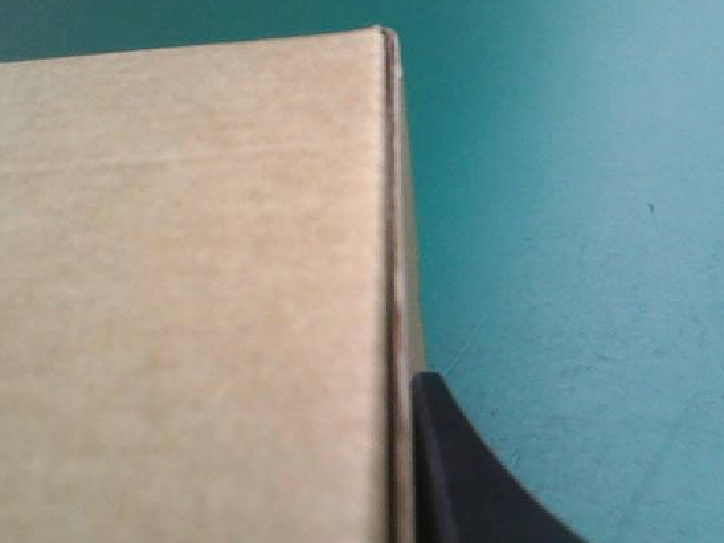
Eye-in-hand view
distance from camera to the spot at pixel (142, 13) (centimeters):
40.8
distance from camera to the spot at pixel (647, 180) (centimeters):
25.6
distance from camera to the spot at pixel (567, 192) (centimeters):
26.5
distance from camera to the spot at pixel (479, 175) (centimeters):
28.1
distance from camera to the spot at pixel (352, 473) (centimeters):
7.6
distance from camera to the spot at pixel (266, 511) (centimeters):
7.5
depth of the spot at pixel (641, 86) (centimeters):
27.8
